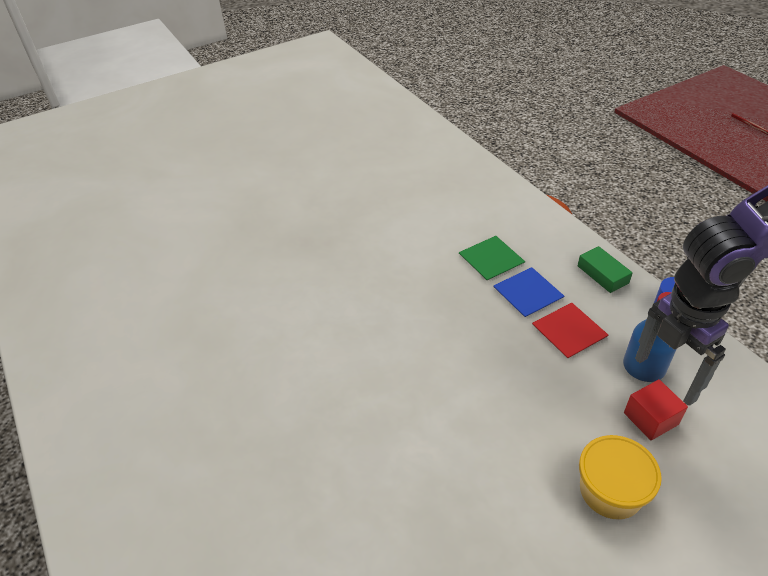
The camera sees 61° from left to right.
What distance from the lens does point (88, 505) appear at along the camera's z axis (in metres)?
0.957

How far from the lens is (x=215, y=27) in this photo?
3756 millimetres

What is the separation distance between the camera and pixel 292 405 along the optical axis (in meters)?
1.068

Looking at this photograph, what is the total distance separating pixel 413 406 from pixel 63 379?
607 millimetres

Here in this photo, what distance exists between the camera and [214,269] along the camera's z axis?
1.307 metres

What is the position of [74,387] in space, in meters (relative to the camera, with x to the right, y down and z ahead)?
(-0.529, 0.170, 1.112)

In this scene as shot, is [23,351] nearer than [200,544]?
No

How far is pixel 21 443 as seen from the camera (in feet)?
3.405

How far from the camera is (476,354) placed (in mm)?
1127

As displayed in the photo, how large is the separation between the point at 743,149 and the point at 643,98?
543mm

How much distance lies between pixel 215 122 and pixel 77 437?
3.112 feet

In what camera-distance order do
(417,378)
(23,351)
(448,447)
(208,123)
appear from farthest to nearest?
(208,123) > (23,351) > (417,378) > (448,447)

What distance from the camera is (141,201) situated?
1.477m

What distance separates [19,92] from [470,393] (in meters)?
3.356

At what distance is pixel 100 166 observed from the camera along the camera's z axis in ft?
5.196

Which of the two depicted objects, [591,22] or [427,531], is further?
[591,22]

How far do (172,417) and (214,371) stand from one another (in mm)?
106

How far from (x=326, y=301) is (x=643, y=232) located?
5.501ft

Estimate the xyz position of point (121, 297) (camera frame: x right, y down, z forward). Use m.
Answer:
(-0.509, 0.018, 1.261)

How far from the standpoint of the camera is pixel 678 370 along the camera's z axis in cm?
108.6

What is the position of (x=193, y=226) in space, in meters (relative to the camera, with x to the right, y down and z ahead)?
(-0.412, -0.133, 1.406)

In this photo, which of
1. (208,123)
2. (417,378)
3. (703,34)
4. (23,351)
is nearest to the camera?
(417,378)
